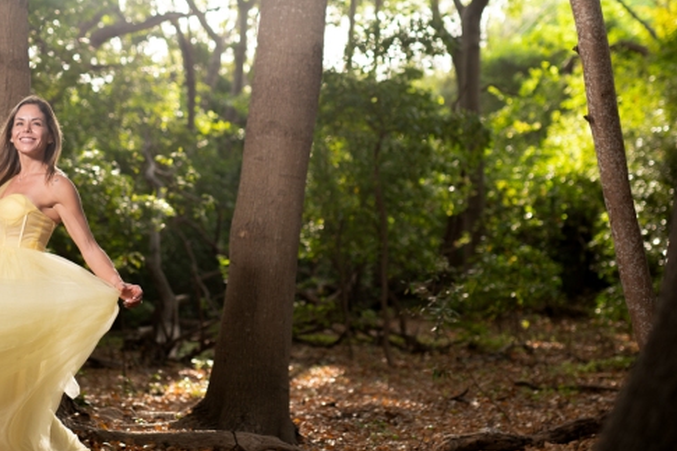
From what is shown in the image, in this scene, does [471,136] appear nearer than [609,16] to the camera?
Yes

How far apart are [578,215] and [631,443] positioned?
17.5 meters

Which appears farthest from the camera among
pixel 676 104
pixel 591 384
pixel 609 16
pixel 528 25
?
pixel 528 25

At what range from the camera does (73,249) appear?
498 inches

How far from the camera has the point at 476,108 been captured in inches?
722

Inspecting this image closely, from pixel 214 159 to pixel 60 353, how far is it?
39.1 ft

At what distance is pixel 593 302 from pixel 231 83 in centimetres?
1189

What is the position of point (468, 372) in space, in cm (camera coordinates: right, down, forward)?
(175, 198, 1326)

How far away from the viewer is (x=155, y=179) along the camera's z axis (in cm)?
1404

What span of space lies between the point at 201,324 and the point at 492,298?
4.25m

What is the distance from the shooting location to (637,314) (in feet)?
16.8

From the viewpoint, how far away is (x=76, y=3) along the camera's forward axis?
44.3 ft

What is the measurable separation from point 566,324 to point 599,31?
13543 mm

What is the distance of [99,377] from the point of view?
11.9m

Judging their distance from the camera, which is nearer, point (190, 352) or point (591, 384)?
point (591, 384)

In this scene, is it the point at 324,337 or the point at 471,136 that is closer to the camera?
the point at 471,136

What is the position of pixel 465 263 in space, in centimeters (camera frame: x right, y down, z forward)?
(214, 64, 1655)

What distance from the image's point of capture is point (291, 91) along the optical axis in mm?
7040

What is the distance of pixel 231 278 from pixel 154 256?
267 inches

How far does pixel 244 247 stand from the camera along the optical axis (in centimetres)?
700

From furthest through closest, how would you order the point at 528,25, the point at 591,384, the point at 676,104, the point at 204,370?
the point at 528,25 → the point at 676,104 → the point at 204,370 → the point at 591,384

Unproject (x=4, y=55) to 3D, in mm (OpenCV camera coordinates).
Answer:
(-2185, -1117, 6208)

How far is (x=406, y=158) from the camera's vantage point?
13457 mm
